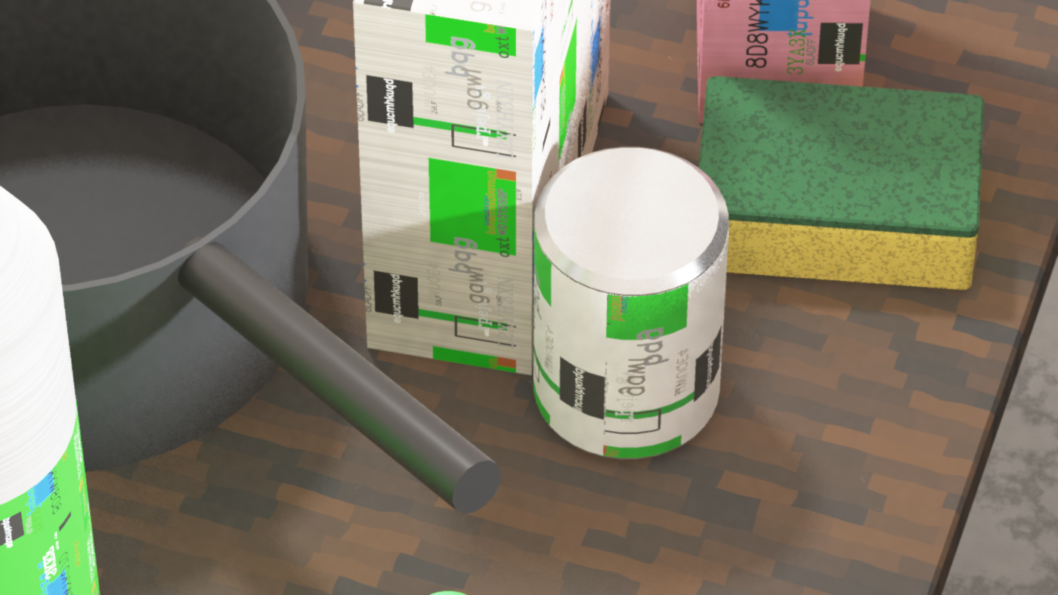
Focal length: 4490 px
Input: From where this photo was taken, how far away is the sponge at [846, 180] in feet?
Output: Estimated at 5.9 ft.
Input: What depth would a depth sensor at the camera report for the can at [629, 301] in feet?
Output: Around 5.5 ft.
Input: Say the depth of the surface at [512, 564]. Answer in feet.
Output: 5.7 ft.
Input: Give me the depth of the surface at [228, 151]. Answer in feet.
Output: Somewhere near 6.1 ft.
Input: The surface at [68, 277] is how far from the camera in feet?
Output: Estimated at 6.0 ft.
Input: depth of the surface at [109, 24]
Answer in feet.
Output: Depth: 6.0 ft.
